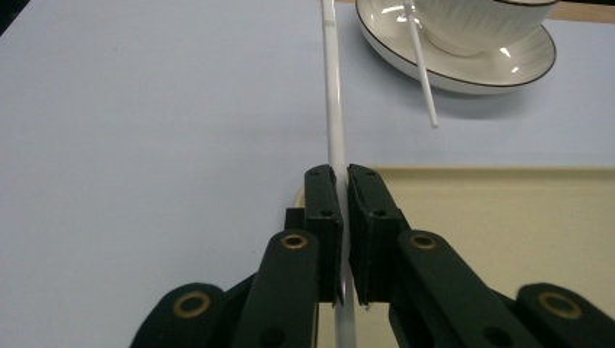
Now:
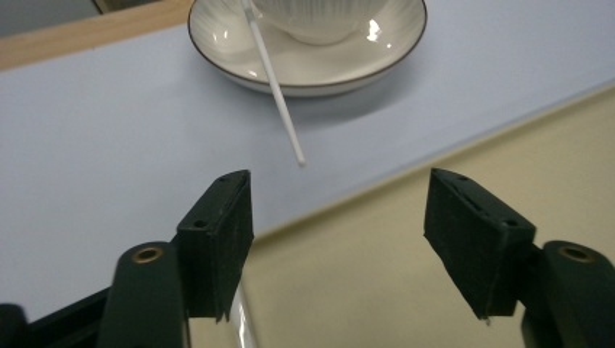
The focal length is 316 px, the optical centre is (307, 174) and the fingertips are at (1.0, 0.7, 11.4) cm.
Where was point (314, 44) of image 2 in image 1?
[446, 51]
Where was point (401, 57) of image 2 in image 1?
[523, 82]
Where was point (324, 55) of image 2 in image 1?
[453, 63]
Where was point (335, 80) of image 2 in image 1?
[466, 80]
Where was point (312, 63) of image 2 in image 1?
[442, 65]
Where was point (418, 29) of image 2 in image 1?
[545, 66]
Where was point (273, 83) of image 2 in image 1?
[420, 61]
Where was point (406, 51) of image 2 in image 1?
[529, 80]
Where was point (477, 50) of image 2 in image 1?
[586, 103]
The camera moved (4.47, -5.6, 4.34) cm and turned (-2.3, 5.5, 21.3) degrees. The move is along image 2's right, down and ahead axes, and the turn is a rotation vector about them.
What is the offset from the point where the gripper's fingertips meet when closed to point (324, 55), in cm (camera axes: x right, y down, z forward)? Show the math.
Same point in image 1: (453, 63)
Lens distortion: small
With the camera's turn undone = (453, 63) rotated by (2.3, -5.5, -21.3) degrees = (370, 13)
Shift in x = 370 - 324 = 46 px
Pixels from centre = 370 - 307 = 63 px
Depth = (focal length × move right - pixels from centre × move ahead) / shift = (316 × 4.47 - 63 × 4.34) / 46 = (1412.52 - 273.42) / 46 = 1139.1 / 46 = 24.8 cm
Right of the camera = (x - centre x) × depth / focal length = (324 - 307) × 24.8 / 316 = 1.3 cm
Down from the camera = (y - centre y) × depth / focal length = (55 - 174) × 24.8 / 316 = -9.3 cm
Offset = (right, down, depth) - fingertips = (1.3, -9.3, 24.8) - (1.0, 0.7, 11.4) = (0.3, -10.0, 13.4) cm
Is that point where the fingertips would close? no
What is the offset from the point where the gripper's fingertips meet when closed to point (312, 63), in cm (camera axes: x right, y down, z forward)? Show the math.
Same point in image 1: (442, 65)
Lens distortion: small
With the camera's turn undone = (442, 65) rotated by (2.3, -5.5, -21.3) degrees = (360, 18)
Shift in x = 360 - 312 = 48 px
Pixels from centre = 360 - 307 = 53 px
Depth = (focal length × move right - pixels from centre × move ahead) / shift = (316 × 4.47 - 53 × 4.34) / 48 = (1412.52 - 230.02) / 48 = 1182.5 / 48 = 24.6 cm
Right of the camera = (x - centre x) × depth / focal length = (312 - 307) × 24.6 / 316 = 0.4 cm
Down from the camera = (y - centre y) × depth / focal length = (63 - 174) × 24.6 / 316 = -8.6 cm
Offset = (right, down, depth) - fingertips = (0.4, -8.6, 24.6) - (1.0, 0.7, 11.4) = (-0.6, -9.3, 13.2) cm
Is that point where the fingertips would close? no
